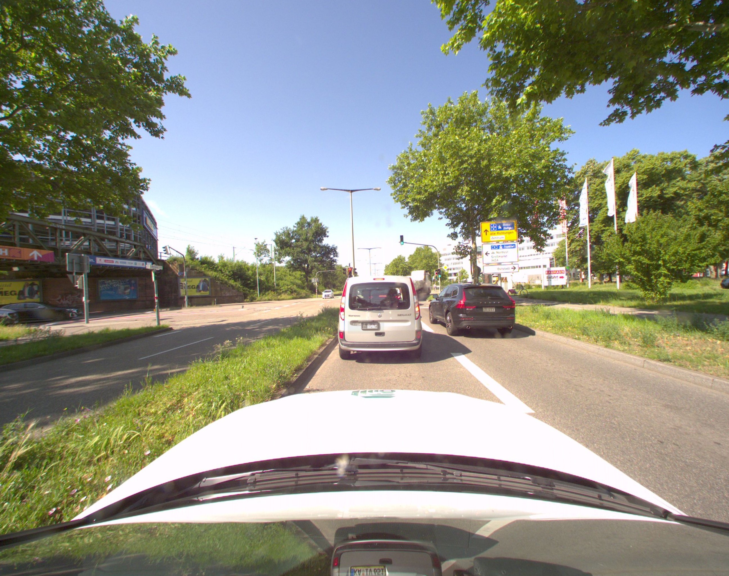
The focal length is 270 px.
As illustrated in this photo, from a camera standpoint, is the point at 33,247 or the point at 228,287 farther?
the point at 228,287

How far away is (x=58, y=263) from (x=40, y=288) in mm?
9948

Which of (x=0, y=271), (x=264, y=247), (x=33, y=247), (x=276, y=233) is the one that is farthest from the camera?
(x=276, y=233)

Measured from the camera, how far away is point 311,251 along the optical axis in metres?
71.3

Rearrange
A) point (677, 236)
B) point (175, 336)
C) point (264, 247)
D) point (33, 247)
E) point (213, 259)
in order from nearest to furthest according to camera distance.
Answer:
point (175, 336) → point (677, 236) → point (33, 247) → point (213, 259) → point (264, 247)

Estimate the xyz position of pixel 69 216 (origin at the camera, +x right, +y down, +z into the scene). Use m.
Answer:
(-12.85, -2.93, 11.67)

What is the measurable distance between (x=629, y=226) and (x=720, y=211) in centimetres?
909

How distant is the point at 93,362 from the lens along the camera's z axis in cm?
703

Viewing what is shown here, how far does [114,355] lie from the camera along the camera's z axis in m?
7.86

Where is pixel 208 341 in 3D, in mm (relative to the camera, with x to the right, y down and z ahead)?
(-5436, 1822, 9220)

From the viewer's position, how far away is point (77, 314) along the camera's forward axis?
22802mm

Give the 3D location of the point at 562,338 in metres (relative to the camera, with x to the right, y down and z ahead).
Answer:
(5.08, 1.36, 7.17)

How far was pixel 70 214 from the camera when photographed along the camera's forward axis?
1181cm

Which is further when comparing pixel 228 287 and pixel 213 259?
pixel 213 259

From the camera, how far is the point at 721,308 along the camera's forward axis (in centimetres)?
1141

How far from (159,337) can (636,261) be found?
23.3 metres

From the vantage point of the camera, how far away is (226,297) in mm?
41339

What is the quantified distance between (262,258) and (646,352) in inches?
2296

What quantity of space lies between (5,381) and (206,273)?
38546 millimetres

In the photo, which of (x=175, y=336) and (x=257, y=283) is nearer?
(x=175, y=336)

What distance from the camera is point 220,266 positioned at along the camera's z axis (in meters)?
44.8

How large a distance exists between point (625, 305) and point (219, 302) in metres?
44.6

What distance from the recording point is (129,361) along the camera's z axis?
6919 mm
